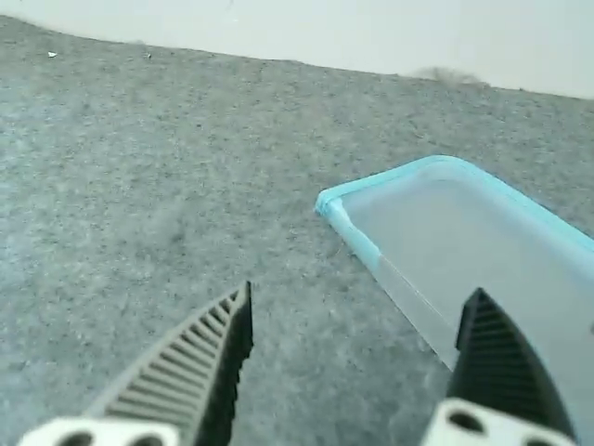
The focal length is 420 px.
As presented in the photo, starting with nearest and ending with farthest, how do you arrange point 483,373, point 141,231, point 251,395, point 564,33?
1. point 483,373
2. point 251,395
3. point 141,231
4. point 564,33

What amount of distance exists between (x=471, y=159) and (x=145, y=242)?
22.2 cm

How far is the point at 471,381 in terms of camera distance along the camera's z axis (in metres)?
0.086

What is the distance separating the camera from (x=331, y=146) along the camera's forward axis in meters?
0.298

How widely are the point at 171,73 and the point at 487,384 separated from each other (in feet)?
1.103

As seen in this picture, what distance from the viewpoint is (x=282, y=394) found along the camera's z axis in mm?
200

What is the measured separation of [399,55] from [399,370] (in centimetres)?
26.6

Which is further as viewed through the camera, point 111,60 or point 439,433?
point 111,60

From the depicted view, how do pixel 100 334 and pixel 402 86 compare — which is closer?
pixel 100 334

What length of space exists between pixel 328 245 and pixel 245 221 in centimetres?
5.3

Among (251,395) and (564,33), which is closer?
(251,395)

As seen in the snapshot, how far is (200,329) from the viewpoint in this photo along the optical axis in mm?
102

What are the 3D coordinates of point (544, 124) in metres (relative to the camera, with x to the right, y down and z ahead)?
(0.186, -0.075, 0.314)

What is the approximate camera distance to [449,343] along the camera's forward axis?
211mm

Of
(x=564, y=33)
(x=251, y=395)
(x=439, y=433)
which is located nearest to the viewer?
(x=439, y=433)

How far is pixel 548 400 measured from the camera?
0.076 m

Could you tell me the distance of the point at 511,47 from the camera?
0.342 metres

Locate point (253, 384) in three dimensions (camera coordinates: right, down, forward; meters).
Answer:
(-0.020, 0.077, 0.202)

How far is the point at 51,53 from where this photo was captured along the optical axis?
36.2 centimetres

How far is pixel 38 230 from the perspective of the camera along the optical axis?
251mm

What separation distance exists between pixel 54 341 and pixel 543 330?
0.250 meters

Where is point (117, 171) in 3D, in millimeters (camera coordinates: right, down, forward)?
(-118, -36, 280)

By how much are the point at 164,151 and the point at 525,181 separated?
0.246m
